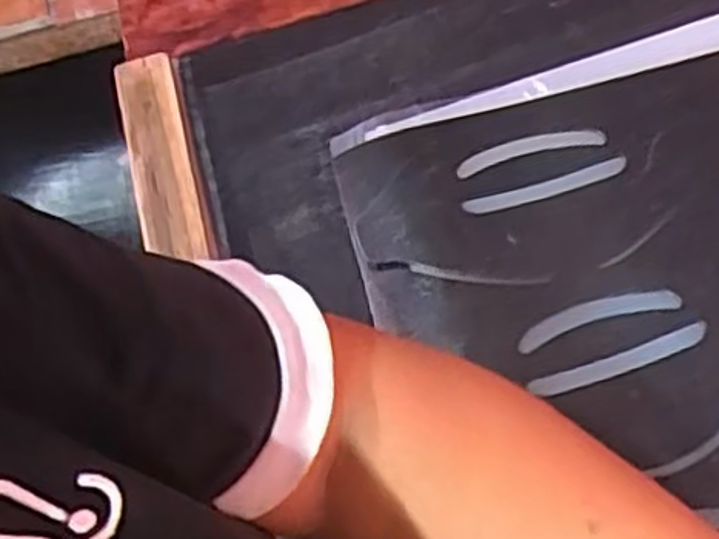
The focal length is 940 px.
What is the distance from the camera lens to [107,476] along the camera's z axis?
9.06 inches

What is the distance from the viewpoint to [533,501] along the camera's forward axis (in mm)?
337

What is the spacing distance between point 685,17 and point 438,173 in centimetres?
18.3

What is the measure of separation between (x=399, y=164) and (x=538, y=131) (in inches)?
3.09

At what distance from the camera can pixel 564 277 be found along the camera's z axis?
0.473 m

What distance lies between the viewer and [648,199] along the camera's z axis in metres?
0.484

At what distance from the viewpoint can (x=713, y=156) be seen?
0.489m

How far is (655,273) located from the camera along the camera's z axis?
464 millimetres

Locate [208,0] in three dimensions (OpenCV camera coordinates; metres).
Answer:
(-0.100, -0.180, 0.629)

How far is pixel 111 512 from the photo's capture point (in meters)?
0.230

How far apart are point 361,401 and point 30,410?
129 millimetres

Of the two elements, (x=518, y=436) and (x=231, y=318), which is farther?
(x=518, y=436)

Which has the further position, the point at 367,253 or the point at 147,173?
the point at 147,173

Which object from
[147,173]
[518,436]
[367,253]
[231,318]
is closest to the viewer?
[231,318]

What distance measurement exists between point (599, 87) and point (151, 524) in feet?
1.213

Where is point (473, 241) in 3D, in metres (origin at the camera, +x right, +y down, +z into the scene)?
(0.060, -0.015, 0.489)

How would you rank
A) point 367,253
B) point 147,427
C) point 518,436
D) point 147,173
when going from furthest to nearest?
point 147,173 > point 367,253 > point 518,436 > point 147,427

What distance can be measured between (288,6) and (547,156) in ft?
0.717

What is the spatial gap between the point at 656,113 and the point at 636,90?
1.9cm

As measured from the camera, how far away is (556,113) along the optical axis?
1.674 ft

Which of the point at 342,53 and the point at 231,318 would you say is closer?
the point at 231,318

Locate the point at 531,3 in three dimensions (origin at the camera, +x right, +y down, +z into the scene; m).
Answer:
(0.109, -0.168, 0.574)

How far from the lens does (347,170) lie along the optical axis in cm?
52.7
